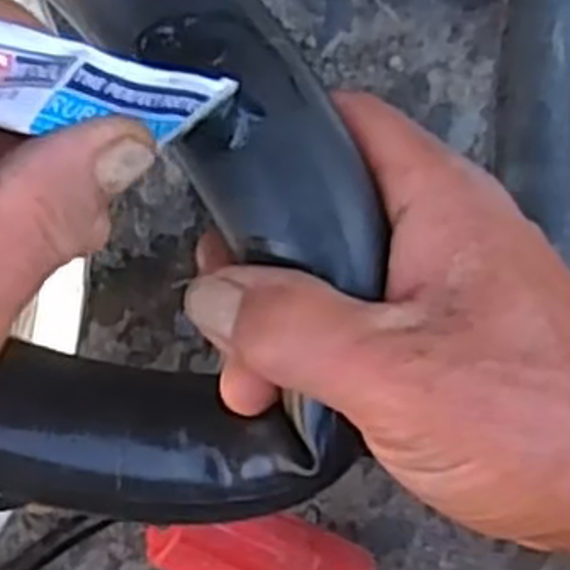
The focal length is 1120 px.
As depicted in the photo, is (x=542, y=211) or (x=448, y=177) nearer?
(x=448, y=177)

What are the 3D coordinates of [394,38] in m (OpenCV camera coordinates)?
(0.045, -0.101, 0.455)

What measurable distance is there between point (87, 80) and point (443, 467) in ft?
0.38

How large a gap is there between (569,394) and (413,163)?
2.71 inches

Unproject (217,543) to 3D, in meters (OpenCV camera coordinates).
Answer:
(-0.026, 0.100, 0.433)

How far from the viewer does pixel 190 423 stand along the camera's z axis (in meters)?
0.29

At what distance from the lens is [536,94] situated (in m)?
0.39

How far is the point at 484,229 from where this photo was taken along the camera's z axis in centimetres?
26.6

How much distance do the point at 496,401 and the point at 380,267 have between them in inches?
1.88

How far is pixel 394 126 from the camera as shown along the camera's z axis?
11.26 inches

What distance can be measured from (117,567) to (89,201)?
0.982ft

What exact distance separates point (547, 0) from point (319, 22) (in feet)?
0.34

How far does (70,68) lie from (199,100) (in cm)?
4.6

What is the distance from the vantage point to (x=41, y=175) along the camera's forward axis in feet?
0.74

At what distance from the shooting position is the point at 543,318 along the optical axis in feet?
0.84

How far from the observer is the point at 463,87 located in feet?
1.49

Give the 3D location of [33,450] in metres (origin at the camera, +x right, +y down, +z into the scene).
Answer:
(-0.066, 0.043, 0.292)

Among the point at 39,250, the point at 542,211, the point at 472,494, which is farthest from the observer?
the point at 542,211

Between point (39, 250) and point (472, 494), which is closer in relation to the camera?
point (39, 250)

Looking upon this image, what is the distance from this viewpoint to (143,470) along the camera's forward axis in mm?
291

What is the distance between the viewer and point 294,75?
27.6 centimetres

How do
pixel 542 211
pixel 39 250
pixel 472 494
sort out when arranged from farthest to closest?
pixel 542 211 > pixel 472 494 > pixel 39 250
